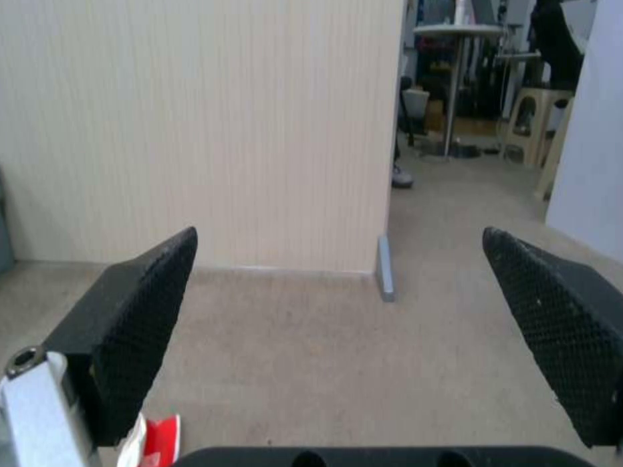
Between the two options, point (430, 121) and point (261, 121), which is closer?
point (261, 121)

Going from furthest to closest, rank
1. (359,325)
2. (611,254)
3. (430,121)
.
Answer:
(430,121) → (611,254) → (359,325)

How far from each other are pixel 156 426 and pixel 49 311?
509 mm

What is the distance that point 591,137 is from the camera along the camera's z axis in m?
1.28

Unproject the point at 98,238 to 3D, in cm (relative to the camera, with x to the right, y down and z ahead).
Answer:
(-69.8, 1.1, 105.8)

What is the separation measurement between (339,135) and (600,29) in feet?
3.88

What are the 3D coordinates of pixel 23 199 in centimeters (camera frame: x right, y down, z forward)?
(-90.1, -8.0, 100.6)

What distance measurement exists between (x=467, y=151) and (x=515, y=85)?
7.158 feet

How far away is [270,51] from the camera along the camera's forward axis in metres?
0.87

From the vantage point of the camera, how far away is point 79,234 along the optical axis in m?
1.05

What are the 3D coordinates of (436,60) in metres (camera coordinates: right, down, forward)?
(1.984, -2.072, 5.161)

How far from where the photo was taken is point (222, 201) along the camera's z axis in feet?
3.33

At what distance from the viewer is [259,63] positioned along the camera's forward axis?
87.5 cm

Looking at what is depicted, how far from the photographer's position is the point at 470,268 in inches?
44.82

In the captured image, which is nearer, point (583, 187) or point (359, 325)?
point (359, 325)

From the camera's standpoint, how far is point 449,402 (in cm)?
67.2

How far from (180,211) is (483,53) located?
16.542 feet

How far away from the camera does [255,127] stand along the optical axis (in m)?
0.94

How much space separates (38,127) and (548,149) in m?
2.93

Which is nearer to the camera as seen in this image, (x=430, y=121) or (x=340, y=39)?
(x=340, y=39)

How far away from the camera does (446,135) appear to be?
2.65 m

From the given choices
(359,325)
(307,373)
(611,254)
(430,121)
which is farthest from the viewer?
(430,121)

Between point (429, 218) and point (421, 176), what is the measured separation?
0.65 meters
